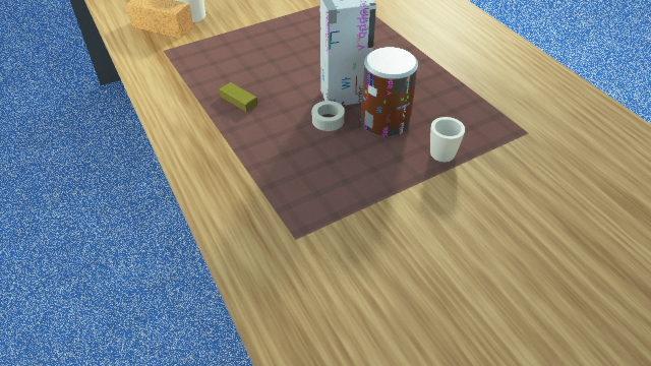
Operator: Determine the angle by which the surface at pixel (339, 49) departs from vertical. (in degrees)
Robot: 0°
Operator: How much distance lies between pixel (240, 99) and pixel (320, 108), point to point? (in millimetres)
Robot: 126 millimeters
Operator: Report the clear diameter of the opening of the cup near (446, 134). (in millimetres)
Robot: 36 millimeters
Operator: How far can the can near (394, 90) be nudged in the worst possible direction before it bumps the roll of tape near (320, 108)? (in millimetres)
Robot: 25 millimeters
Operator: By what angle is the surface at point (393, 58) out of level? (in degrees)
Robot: 0°
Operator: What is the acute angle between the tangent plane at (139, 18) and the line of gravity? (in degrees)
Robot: 0°
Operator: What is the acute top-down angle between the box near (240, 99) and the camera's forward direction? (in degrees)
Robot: 49°
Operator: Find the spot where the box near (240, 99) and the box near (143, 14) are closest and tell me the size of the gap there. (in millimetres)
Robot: 192 millimeters
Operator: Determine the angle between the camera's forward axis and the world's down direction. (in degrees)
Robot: 44°
